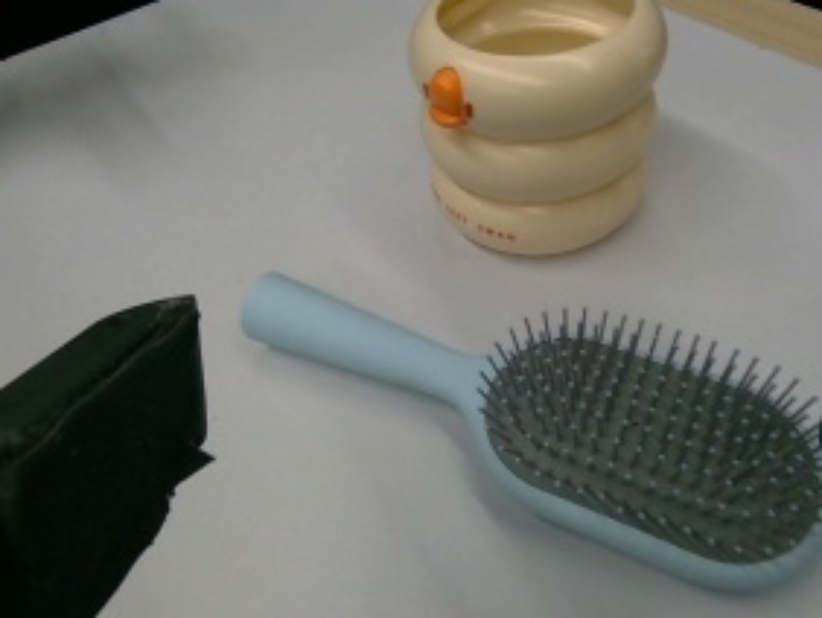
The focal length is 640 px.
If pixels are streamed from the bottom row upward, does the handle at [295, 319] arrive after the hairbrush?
Yes.
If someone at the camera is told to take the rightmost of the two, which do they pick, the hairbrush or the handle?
The hairbrush.
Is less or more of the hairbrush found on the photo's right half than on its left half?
More.
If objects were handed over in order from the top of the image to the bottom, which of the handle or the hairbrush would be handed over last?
The hairbrush.
